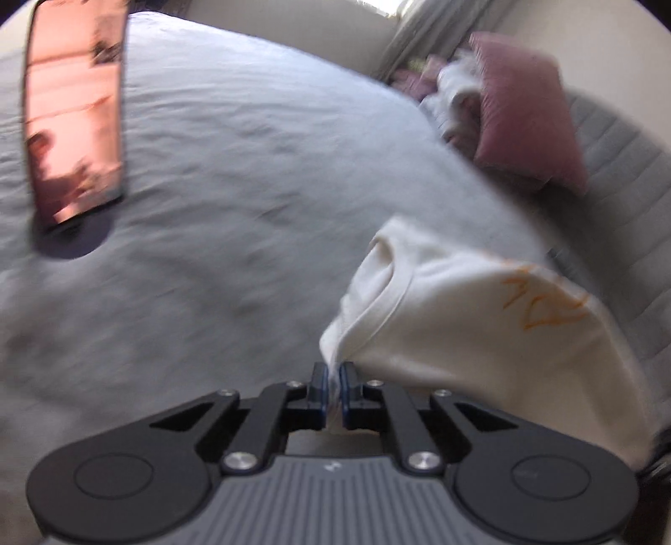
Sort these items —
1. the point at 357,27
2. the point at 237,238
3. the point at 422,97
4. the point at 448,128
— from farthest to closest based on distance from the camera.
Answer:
the point at 357,27 > the point at 422,97 > the point at 448,128 > the point at 237,238

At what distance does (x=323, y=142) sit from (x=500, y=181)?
83.8cm

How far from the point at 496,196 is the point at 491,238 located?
0.34m

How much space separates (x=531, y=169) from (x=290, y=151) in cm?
82.4

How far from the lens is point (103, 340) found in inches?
5.88

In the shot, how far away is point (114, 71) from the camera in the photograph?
12.5 cm

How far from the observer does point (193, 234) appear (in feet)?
0.76

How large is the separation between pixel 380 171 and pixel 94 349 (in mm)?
473

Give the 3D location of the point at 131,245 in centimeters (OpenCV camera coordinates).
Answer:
(-15.2, -3.7, 19.9)

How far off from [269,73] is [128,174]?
626 mm

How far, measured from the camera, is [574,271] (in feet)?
1.99

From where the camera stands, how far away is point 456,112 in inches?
36.23

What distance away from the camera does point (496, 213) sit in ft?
2.22

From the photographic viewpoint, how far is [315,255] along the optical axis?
0.28 meters

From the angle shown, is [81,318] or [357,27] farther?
[357,27]

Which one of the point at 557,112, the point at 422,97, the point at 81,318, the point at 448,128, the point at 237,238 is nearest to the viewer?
the point at 81,318

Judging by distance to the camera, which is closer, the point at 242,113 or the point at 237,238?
the point at 237,238

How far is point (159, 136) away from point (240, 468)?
0.37 metres

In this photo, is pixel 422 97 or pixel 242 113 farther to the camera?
pixel 422 97

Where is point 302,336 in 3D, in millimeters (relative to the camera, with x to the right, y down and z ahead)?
(-21, 29, 220)

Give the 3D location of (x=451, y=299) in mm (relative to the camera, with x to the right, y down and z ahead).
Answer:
(57, 2, 145)

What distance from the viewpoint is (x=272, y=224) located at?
11.06 inches

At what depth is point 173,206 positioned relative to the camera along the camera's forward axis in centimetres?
24.1
